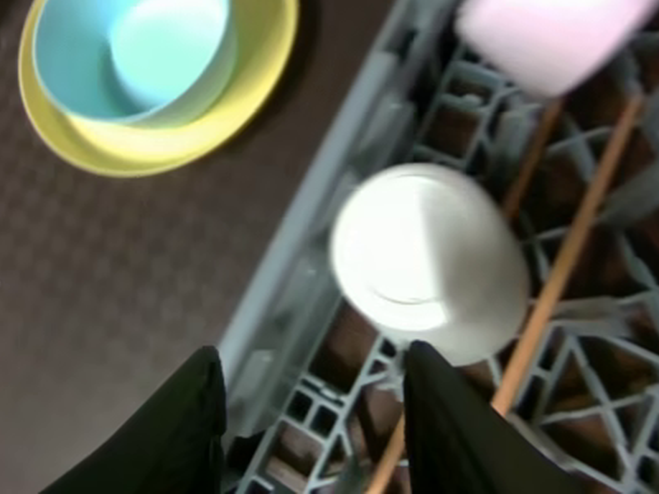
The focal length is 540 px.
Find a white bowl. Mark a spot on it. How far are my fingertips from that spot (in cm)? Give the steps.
Where the fingertips would meet: pixel (302, 391), depth ≈ 9.5 cm
White bowl: pixel (430, 270), depth ≈ 17.0 cm
Forward = object depth - fingertip depth = 17.0 - 9.5 = 7.5 cm
Right of the fingertips ≈ 4.1 cm
Down from the fingertips ≈ -1.1 cm
Distance = √(forward² + right² + down²) = √(7.5² + 4.1² + (-1.1)²) = 8.6 cm
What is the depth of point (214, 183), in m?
0.312
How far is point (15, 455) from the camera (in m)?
0.301
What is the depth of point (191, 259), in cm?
30.4
